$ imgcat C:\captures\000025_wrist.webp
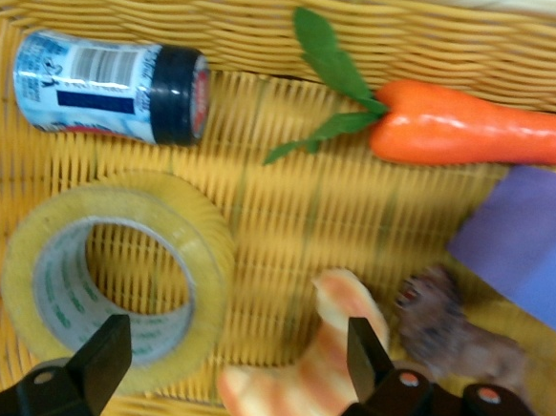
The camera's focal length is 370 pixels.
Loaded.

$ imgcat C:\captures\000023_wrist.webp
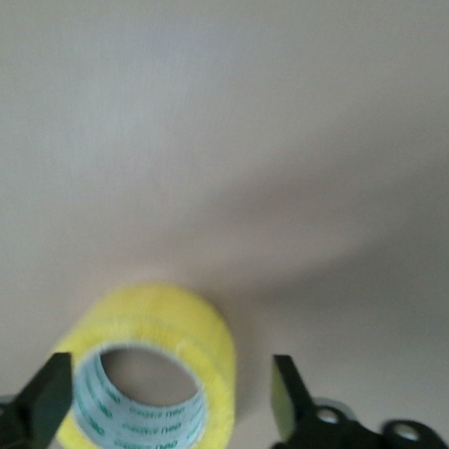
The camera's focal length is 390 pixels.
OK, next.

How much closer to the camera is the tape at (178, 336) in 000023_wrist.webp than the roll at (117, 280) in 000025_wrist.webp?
41 mm.
